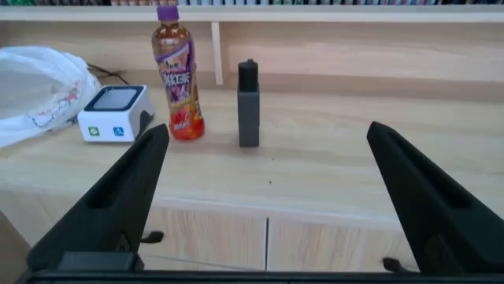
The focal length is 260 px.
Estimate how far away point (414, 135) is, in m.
0.48
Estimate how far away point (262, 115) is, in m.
0.54
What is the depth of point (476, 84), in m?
0.65
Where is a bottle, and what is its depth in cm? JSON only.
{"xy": [172, 39], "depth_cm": 36.5}
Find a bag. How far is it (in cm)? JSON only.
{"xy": [50, 86], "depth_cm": 67.1}
